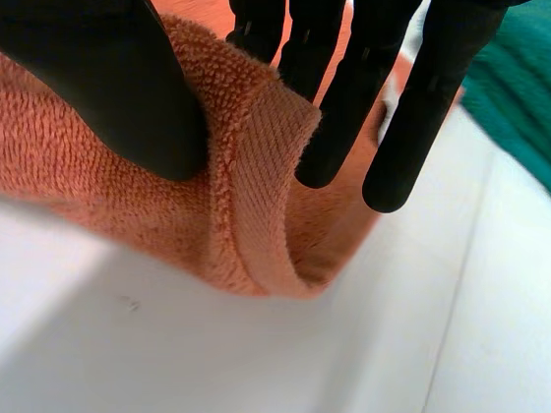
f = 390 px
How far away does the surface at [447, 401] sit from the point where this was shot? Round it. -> 6 inches
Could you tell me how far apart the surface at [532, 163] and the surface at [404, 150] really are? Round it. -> 8 inches
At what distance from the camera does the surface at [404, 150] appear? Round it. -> 5 inches
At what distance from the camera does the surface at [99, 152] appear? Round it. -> 4 inches
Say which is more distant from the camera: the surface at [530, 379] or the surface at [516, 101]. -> the surface at [516, 101]
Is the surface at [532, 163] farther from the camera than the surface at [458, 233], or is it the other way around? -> the surface at [532, 163]
